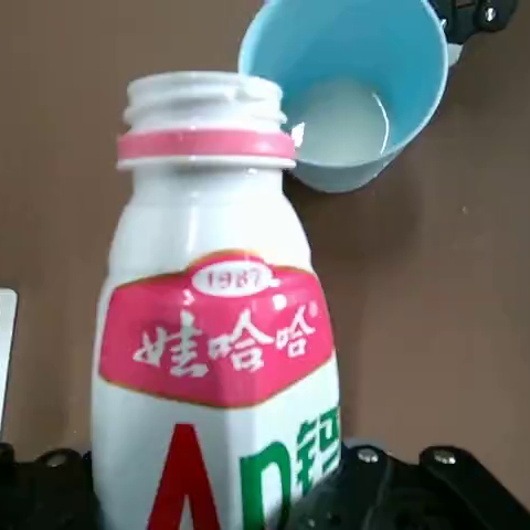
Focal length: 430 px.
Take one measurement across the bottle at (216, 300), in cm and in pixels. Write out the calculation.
Real size ≈ 4.6 cm
Edge pixels: (98, 300), (325, 300)
Size in the image = 325 - 98 = 227 px
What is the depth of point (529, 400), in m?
0.217
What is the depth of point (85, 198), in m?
0.260
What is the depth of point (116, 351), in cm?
7.9
